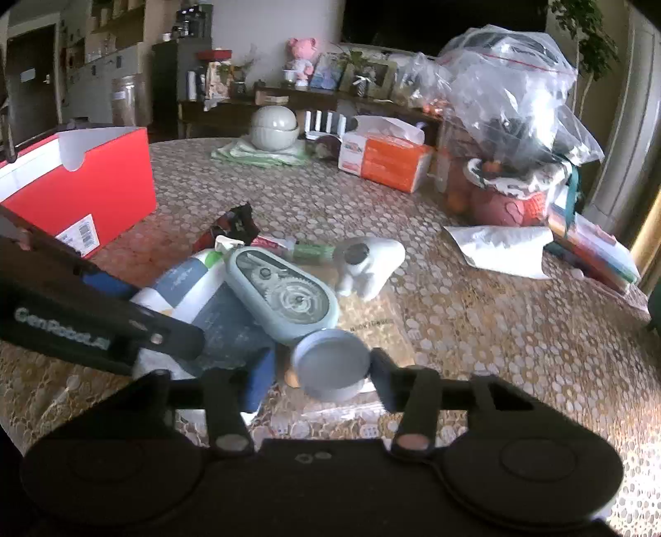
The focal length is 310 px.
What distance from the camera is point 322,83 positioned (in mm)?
1729

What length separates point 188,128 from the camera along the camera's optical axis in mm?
2158

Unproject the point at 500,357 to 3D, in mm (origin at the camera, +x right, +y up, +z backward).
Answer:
(146, -63, -221)

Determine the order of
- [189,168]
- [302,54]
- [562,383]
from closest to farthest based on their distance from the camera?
[562,383], [189,168], [302,54]

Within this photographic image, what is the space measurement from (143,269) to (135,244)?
5.1cm

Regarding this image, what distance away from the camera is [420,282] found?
0.285 metres

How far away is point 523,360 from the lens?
0.720ft

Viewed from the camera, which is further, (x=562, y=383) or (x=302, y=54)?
(x=302, y=54)

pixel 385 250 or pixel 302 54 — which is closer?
pixel 385 250

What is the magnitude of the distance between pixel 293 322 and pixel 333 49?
211.2 centimetres

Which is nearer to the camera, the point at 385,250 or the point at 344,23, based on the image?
the point at 385,250

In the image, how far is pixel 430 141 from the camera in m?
1.450

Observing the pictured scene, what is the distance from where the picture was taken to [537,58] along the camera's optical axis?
0.768 ft

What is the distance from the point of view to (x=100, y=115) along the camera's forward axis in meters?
2.603

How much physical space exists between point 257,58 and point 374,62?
3.113 ft

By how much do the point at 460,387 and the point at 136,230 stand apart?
351mm

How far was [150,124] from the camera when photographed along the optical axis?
7.751 ft

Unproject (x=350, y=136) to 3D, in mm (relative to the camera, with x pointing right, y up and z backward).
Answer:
(41, 226, -443)

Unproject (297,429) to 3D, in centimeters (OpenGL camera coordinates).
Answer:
(-1.6, -8.6, -16.6)

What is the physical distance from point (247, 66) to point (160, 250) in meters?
2.347

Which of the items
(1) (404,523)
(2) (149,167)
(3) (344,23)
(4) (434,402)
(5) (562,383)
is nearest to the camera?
(1) (404,523)

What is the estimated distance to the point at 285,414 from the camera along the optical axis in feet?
0.565

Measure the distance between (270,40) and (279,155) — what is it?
6.637ft
